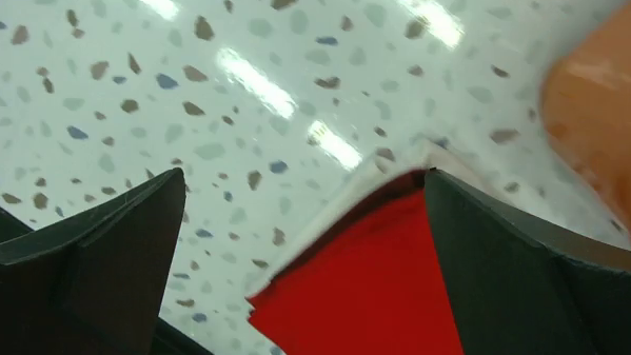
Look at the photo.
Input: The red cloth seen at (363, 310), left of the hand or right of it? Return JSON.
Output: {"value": "right"}
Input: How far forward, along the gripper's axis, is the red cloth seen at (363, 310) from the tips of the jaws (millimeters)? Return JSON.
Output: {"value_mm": 31}
